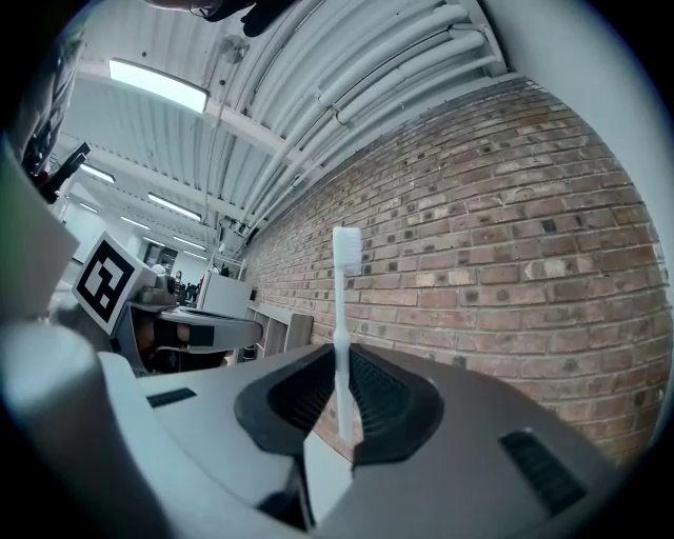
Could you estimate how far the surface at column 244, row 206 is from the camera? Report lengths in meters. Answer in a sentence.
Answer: In this image, the depth of the surface at column 244, row 206 is roughly 2.516 m.
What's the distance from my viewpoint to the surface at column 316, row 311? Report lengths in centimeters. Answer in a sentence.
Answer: The camera sees the surface at column 316, row 311 at a depth of 80.9 cm.
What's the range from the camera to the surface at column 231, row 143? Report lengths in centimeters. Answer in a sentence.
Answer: The z-distance from the camera to the surface at column 231, row 143 is 131.4 cm.
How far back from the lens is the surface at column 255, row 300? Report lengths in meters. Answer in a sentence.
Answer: The surface at column 255, row 300 appears at a camera distance of 1.678 m.
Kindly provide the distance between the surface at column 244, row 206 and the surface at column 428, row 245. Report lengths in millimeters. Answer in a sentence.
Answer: Taking depth into account, the surface at column 244, row 206 and the surface at column 428, row 245 are 3038 mm apart.
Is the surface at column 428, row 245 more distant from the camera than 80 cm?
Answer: nope
